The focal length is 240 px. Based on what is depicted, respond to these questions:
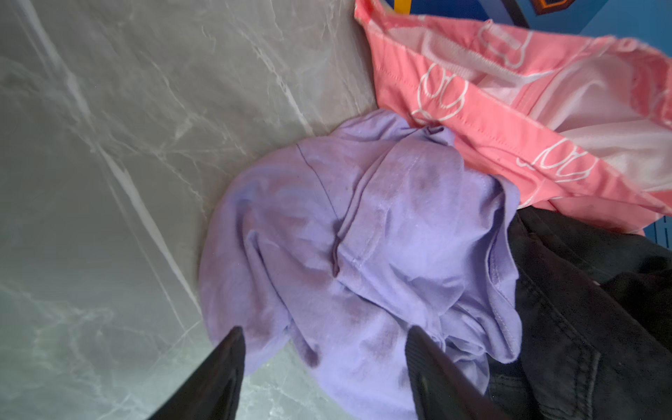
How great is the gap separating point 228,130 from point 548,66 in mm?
201

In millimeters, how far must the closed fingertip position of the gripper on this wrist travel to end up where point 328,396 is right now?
130

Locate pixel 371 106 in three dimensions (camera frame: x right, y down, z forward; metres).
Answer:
(0.043, -0.095, 0.238)

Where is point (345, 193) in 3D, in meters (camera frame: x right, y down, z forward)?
(0.011, -0.009, 0.165)

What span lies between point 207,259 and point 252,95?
0.359ft

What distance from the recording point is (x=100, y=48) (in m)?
0.125

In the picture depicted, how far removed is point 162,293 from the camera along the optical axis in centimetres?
13.3

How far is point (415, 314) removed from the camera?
183 millimetres

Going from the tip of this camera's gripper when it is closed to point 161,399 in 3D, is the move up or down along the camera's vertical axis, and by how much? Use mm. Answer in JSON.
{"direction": "down", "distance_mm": 49}

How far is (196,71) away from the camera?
150mm

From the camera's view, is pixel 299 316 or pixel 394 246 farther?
pixel 394 246

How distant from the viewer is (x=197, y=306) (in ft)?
0.468

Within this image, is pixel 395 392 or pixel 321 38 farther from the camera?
pixel 321 38

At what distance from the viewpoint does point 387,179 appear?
0.581ft

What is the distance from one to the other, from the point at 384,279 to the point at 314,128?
0.124 m

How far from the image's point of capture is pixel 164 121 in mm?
139

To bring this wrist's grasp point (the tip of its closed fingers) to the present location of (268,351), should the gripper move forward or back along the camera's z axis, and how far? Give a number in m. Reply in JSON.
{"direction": "forward", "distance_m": 0.037}

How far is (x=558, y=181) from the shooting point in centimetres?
18.9

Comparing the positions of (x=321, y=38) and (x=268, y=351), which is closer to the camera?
(x=268, y=351)

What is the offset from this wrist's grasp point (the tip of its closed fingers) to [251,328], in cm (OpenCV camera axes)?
(-4.1, 1.1, 3.4)

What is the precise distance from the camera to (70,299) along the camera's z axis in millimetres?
113

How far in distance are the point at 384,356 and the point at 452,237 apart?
0.097 metres

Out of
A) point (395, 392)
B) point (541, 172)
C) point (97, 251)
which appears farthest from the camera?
point (541, 172)

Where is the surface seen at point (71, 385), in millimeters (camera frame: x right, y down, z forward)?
(-122, 80, 112)

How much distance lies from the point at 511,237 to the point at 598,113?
0.123m

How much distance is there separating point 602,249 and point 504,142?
6.89 inches

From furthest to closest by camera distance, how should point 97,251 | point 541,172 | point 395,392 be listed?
point 541,172, point 395,392, point 97,251
